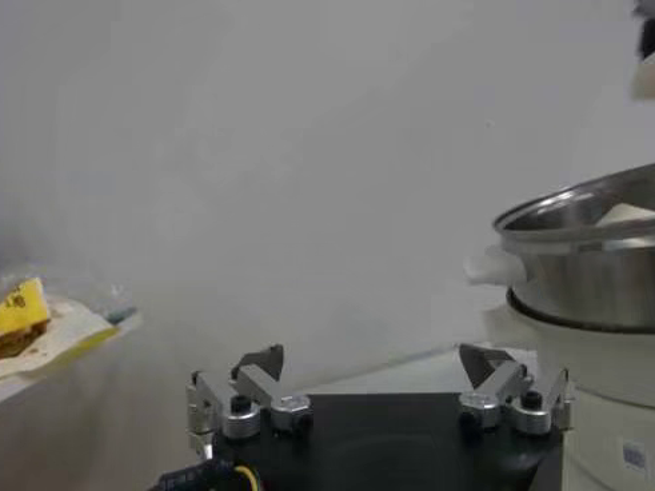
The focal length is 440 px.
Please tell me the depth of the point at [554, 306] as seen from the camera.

Depth: 32.2 centimeters.

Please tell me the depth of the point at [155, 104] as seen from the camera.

Depth: 69.5 centimeters.

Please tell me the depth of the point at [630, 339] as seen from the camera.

Depth: 26.8 centimeters.

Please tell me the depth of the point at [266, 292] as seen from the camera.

Depth: 72.2 centimeters.

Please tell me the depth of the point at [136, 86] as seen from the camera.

Depth: 69.4 centimeters.

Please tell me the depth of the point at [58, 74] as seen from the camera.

Depth: 70.3 centimeters.

